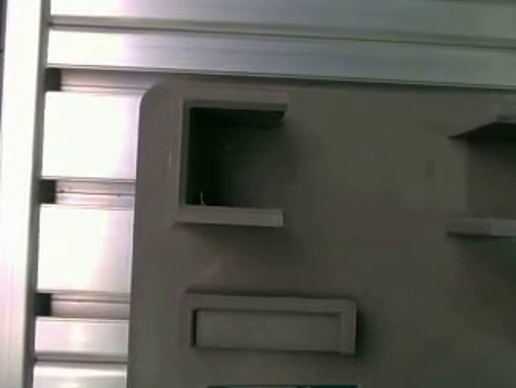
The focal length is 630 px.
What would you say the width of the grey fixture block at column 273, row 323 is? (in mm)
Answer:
Around 18 mm across.
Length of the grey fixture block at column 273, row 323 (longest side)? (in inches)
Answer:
About 2.2 in.
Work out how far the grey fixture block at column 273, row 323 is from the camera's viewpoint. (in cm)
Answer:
Maybe 20.7 cm.
